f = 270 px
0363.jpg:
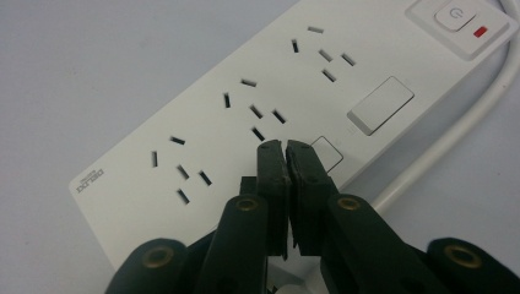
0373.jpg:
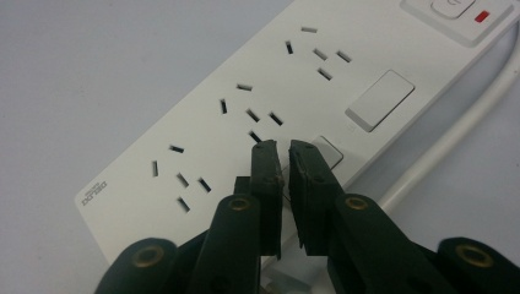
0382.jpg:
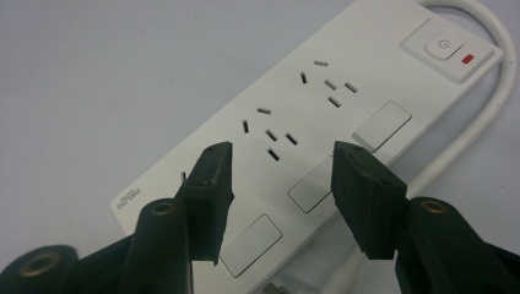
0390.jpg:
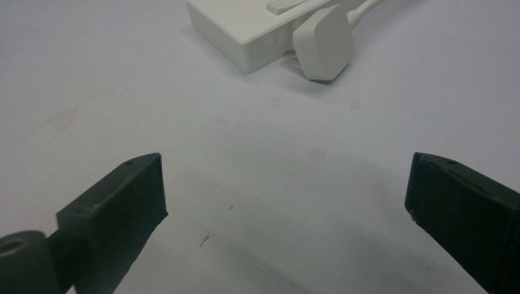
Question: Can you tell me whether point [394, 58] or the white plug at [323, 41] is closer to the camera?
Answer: white plug at [323, 41]

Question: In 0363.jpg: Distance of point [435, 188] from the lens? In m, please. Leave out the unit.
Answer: 0.131

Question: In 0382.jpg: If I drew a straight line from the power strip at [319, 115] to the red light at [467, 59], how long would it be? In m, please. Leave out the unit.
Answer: 0.080

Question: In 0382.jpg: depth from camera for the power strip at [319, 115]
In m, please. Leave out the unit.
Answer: 0.142

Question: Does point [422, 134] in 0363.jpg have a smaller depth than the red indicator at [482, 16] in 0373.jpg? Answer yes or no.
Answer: no

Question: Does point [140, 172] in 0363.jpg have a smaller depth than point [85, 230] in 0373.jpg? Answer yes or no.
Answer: yes

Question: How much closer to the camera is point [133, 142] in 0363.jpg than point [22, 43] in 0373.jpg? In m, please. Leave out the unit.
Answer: 0.080

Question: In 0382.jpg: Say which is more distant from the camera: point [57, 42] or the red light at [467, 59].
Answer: point [57, 42]

